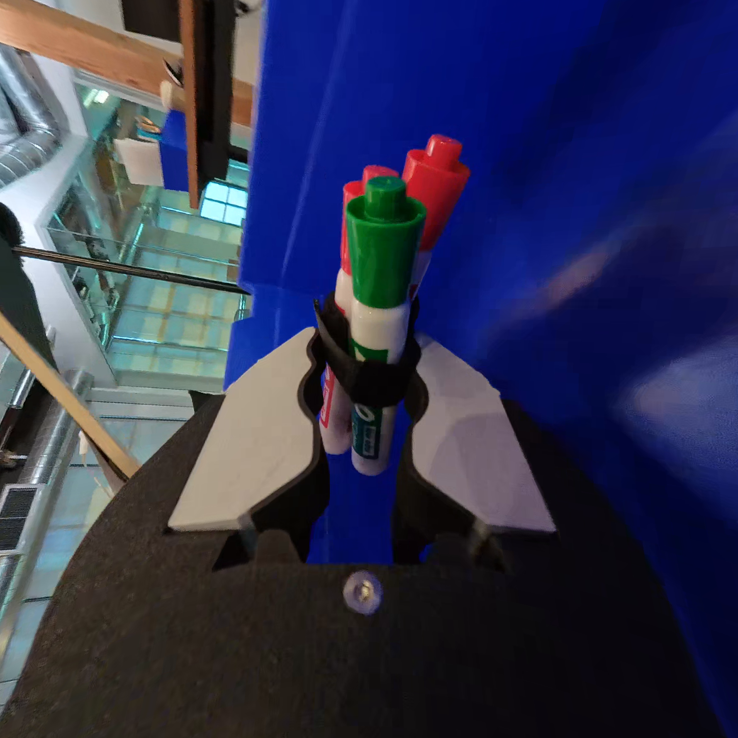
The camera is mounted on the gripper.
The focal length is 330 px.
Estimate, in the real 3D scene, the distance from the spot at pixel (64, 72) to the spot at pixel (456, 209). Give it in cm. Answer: 440.2 centimetres
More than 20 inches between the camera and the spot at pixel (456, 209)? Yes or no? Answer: no
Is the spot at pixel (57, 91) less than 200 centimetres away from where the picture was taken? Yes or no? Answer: no
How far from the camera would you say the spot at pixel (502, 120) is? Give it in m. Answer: 0.130 metres
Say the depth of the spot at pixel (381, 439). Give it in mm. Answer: 131 millimetres
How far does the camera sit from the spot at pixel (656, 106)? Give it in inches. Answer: 3.6 inches
